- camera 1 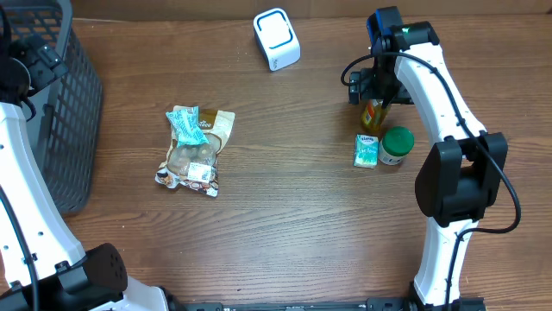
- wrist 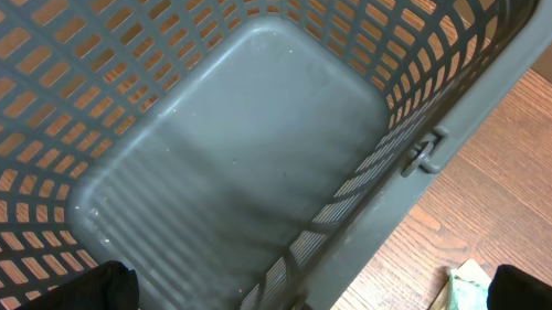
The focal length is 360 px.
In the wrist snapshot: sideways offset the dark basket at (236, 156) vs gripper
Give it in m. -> left 0.084 m
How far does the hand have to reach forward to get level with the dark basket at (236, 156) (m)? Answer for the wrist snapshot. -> about 0.322 m
